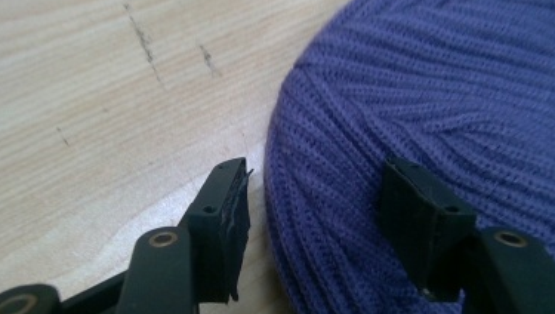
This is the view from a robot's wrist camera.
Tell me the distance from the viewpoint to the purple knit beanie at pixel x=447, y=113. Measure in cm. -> Its depth is about 9.3 cm.
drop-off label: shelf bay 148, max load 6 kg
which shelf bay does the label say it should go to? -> it should go to shelf bay 148.
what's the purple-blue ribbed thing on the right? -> it's a piece of knitwear that looks like a beanie.
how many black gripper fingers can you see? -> there are two black gripper fingers in view.
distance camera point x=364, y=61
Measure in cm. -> Estimated at 9.8 cm.
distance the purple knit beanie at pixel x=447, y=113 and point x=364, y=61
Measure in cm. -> Around 2.9 cm, point to point.
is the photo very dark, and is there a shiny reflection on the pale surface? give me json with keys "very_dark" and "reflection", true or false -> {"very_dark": false, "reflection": true}
